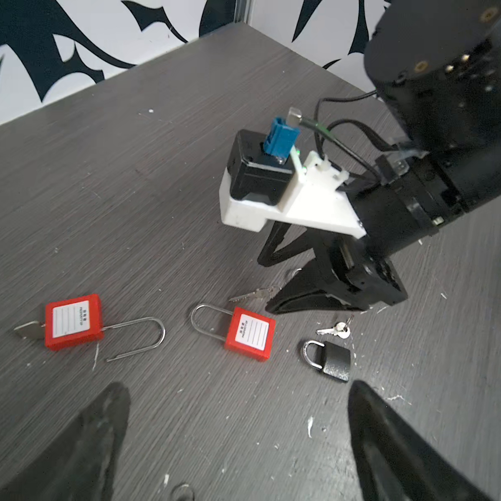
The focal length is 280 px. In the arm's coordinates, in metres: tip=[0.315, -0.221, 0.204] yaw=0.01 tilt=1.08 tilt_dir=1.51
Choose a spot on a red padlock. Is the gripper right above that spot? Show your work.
Red padlock: at (72, 322)
Where the gripper would land: (205, 430)
Error right in the image ≈ -0.129 m
Error up in the image ≈ 0.079 m
Image right, in the arm's axes = (cos(yaw), sin(yaw)) = (cos(0.01), sin(0.01)) = (1.000, 0.010)
Image up, in the arm's axes = (-sin(yaw), cos(yaw)) = (-0.010, 1.000)
Move = error right × image right + error up × image up = -0.129 × (1.000, 0.010) + 0.079 × (-0.010, 1.000) = (-0.130, 0.078) m
Target = tip + move = (0.315, -0.221) + (-0.130, 0.078) = (0.185, -0.143) m
Length of the move = √((-0.130)² + 0.078²) = 0.152 m
Lined up (within 0.02 m)? 0.152 ≥ 0.02, so no
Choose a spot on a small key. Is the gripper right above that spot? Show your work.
Small key: at (335, 330)
Where the gripper would land: (205, 430)
Error right in the image ≈ 0.145 m
Error up in the image ≈ 0.090 m
Image right, in the arm's axes = (cos(yaw), sin(yaw)) = (cos(0.01), sin(0.01)) = (1.000, 0.010)
Image up, in the arm's axes = (-sin(yaw), cos(yaw)) = (-0.010, 1.000)
Move = error right × image right + error up × image up = 0.145 × (1.000, 0.010) + 0.090 × (-0.010, 1.000) = (0.144, 0.091) m
Target = tip + move = (0.315, -0.221) + (0.144, 0.091) = (0.459, -0.130) m
Length of the move = √(0.144² + 0.091²) = 0.170 m
Lined up (within 0.02 m)? 0.170 ≥ 0.02, so no
